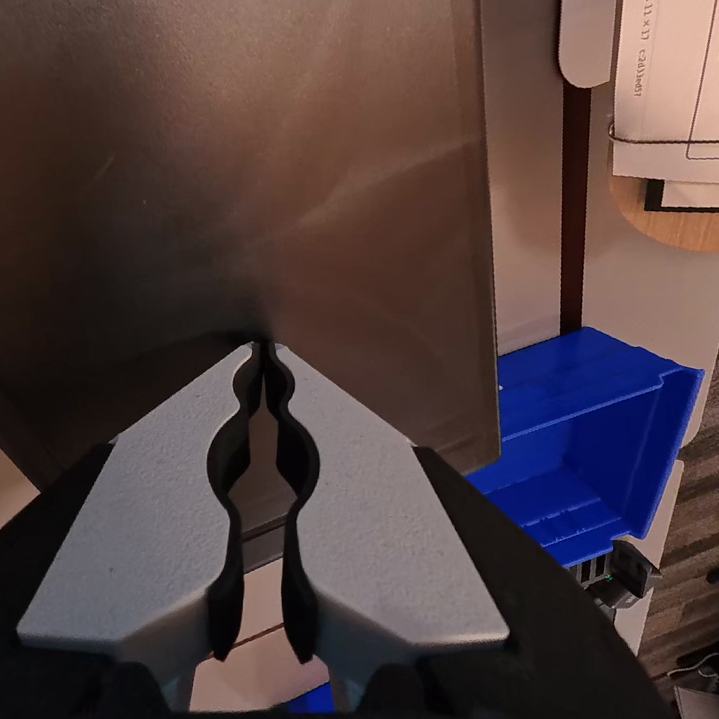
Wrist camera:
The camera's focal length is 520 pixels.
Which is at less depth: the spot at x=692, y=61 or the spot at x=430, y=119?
The spot at x=430, y=119

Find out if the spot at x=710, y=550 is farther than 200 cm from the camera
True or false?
True

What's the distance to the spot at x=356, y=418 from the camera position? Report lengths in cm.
10.2 cm

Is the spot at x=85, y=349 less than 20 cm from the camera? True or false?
True

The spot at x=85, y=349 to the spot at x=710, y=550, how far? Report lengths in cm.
328.8 cm

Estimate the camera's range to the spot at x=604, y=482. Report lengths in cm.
58.4 cm

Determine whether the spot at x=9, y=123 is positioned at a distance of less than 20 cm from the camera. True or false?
True

